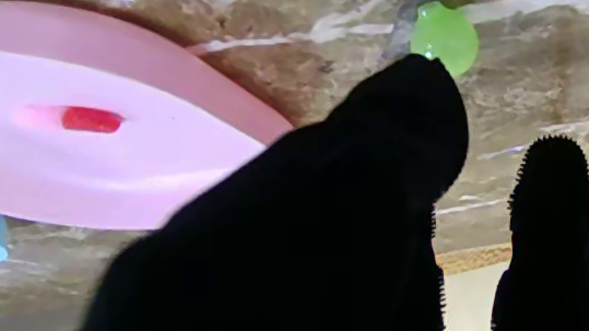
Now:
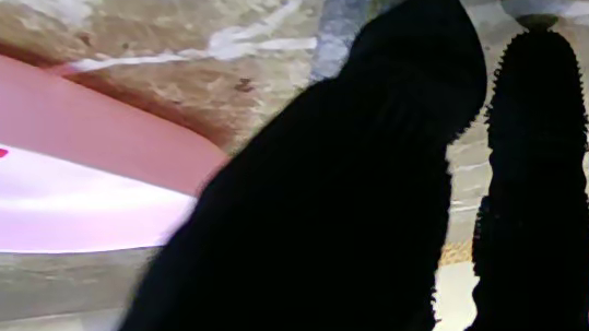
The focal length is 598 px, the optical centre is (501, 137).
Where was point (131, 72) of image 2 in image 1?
[244, 53]
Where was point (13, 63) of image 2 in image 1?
[166, 40]
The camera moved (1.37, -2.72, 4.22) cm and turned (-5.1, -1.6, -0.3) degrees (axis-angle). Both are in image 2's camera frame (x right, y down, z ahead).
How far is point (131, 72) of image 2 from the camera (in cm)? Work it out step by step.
In image 1: (244, 53)
Lens distortion: small
Corrected for the turn = (244, 53) rotated by (5.1, 1.6, 0.3) degrees = (260, -2)
Parallax in x = 260 - 131 = 129 px
Pixels from centre = 260 - 501 = -241 px
Depth = (focal length * move right - pixels from centre * move ahead) / parallax = (598 * 1.37 - (-241) * 4.22) / 129 = (819.26 - (-1017.02)) / 129 = 1836.28 / 129 = 14.2 cm
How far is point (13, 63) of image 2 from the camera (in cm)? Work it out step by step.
In image 1: (166, 40)
Lens distortion: too large to triangulate
Estimated depth: about 12.6 cm
